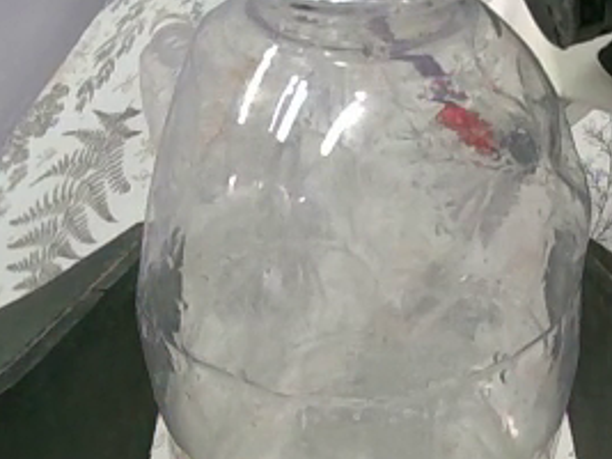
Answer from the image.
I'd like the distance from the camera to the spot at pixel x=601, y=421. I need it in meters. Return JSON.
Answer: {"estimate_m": 0.117}
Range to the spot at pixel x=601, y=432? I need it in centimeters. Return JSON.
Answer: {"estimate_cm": 11.7}
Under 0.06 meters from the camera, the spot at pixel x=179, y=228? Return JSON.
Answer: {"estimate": false}
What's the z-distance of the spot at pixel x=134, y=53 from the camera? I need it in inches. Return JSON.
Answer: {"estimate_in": 26.0}
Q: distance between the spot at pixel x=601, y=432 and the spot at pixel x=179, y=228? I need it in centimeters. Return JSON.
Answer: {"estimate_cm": 6.1}
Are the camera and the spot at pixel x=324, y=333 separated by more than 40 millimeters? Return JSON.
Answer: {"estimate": true}
